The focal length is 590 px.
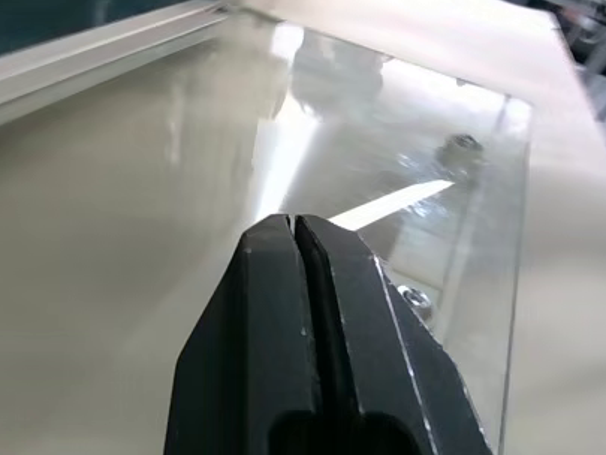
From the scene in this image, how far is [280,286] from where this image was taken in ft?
0.227

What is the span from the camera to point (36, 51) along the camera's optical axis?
188 mm

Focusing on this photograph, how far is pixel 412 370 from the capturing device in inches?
2.54

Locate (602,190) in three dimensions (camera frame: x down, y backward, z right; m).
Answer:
(-0.021, -0.342, 0.167)

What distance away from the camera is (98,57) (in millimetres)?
214

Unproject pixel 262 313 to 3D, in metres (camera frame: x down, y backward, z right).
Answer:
(0.009, -0.065, -0.005)

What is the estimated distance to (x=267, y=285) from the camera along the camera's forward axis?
0.226 ft

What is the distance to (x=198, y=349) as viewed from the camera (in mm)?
68

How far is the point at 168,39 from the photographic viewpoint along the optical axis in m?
0.272

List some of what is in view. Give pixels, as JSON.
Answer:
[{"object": "glass", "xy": [370, 151]}]

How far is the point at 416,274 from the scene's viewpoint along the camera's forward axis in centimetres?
21.8
